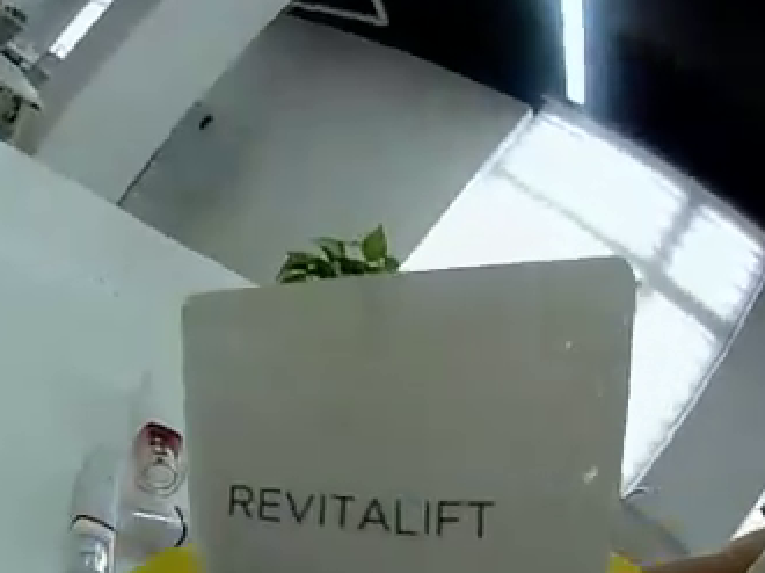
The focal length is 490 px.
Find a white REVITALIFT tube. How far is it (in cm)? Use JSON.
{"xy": [406, 520], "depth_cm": 5.8}
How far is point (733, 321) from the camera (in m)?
2.245
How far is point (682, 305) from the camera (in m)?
2.351
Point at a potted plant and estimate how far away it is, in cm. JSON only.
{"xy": [355, 260], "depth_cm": 127.9}
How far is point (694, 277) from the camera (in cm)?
236.4
